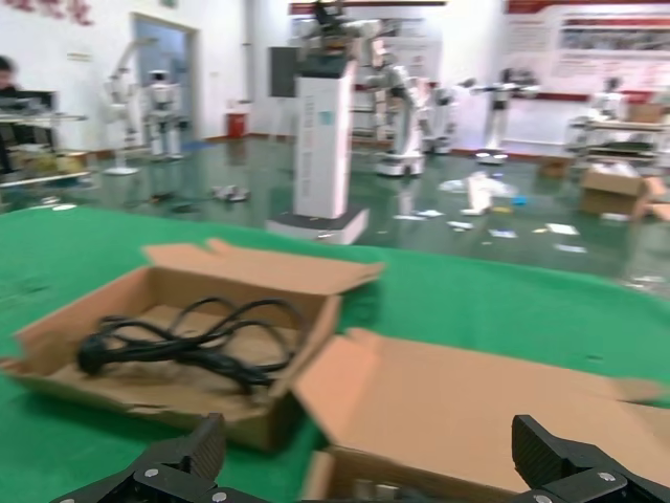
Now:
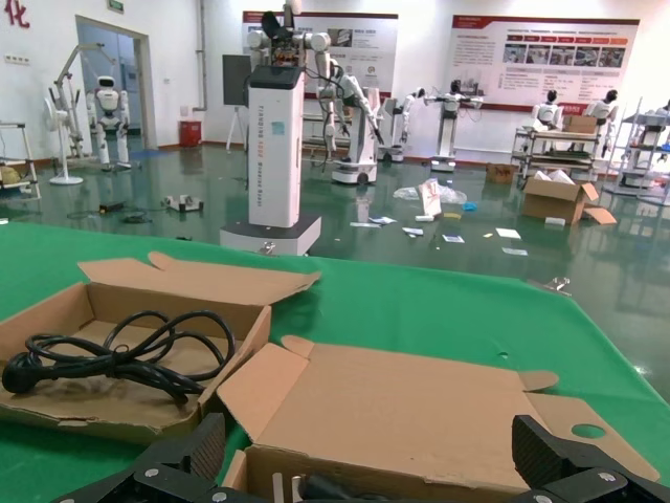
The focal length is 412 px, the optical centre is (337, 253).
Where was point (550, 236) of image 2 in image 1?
[606, 233]
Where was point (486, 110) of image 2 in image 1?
[539, 100]
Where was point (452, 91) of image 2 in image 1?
[503, 80]
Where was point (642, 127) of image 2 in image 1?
out of view
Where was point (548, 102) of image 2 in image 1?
[608, 90]
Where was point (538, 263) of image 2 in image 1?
[592, 261]
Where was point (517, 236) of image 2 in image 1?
[571, 232]
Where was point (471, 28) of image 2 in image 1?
[525, 13]
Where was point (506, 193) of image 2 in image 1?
[557, 187]
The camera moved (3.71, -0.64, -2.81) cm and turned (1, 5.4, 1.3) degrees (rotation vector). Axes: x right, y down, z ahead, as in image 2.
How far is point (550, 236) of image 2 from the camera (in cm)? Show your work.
Same point in image 1: (606, 233)
Lens distortion: small
With the camera's turn undone = (606, 233) rotated by (-1, -5.4, -1.3) degrees = (553, 236)
Parallax in x = 553 - 550 = 3 px, too small to triangulate
Estimated depth ≈ 398.8 cm
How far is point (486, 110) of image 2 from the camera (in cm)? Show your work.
Same point in image 1: (539, 100)
Lens distortion: small
With the camera's turn undone = (539, 100) rotated by (-1, -5.4, -1.3) degrees = (489, 110)
Parallax in x = 489 - 486 = 3 px, too small to triangulate
Estimated depth ≈ 647.6 cm
